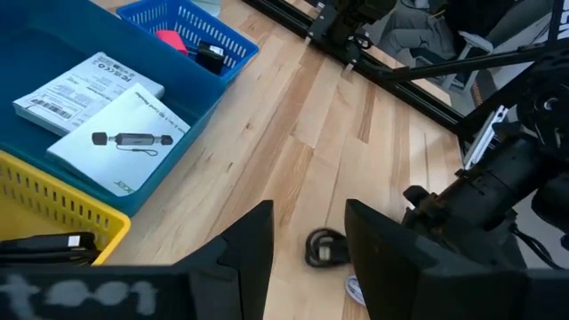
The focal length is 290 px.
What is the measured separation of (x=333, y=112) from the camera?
1.686 feet

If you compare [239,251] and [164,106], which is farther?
[164,106]

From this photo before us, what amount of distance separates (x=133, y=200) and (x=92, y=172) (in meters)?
0.058

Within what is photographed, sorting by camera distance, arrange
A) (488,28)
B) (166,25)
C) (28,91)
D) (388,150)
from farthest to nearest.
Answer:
(488,28)
(388,150)
(166,25)
(28,91)

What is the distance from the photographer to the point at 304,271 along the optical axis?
1.035ft

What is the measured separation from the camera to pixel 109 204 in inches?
8.46

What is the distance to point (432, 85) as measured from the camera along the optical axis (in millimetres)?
784

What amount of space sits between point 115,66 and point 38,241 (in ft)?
0.725

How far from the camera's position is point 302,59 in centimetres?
57.5

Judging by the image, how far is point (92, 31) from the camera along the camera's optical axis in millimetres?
334

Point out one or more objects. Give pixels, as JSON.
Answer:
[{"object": "black cord", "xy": [324, 249]}]

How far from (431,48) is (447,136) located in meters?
1.857

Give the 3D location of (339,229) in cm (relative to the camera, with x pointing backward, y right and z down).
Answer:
(-36.9, 6.7, 8.6)

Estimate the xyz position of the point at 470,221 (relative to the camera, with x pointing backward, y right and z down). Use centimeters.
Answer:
(-29.0, 18.7, 6.0)

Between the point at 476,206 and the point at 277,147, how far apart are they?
0.247 metres

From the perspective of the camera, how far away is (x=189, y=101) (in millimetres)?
366

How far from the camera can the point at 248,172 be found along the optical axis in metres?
0.360

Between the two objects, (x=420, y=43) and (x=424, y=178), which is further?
(x=420, y=43)
